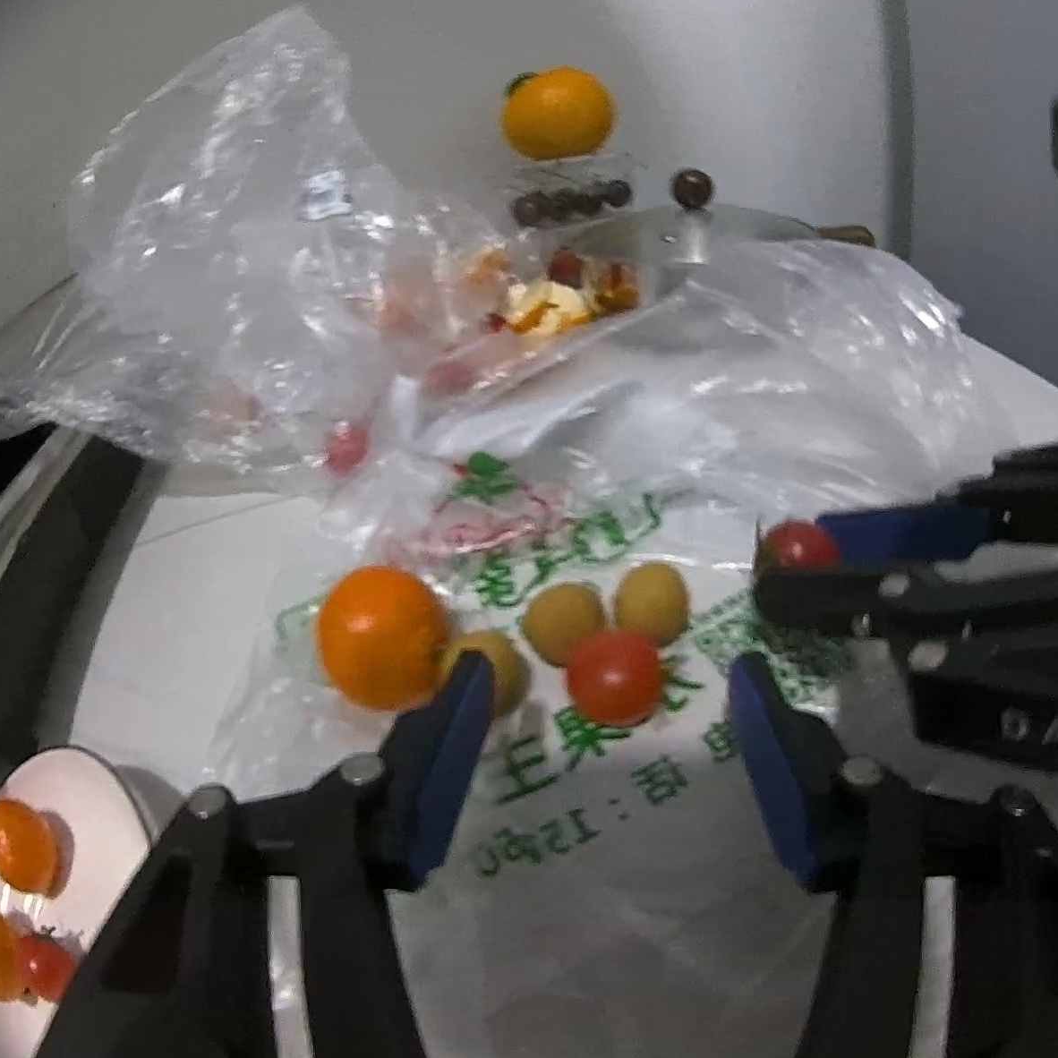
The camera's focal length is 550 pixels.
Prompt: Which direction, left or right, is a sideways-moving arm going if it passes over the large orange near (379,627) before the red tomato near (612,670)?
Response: right

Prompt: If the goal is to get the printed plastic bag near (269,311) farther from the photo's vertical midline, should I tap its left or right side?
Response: right

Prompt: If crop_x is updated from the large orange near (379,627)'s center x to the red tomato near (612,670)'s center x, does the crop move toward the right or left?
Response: right

